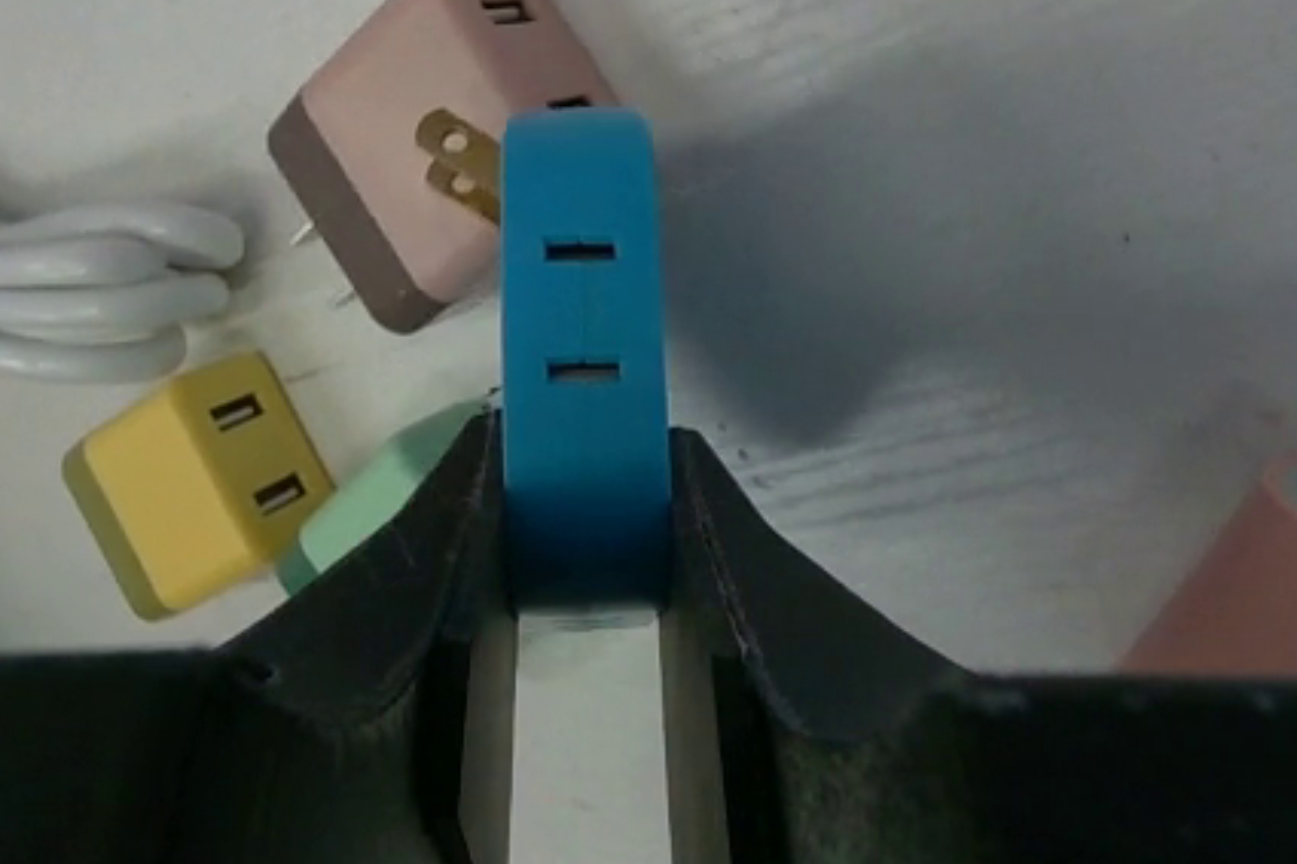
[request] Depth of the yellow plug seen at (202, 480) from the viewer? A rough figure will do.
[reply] 223 mm
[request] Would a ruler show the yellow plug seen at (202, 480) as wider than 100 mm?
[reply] no
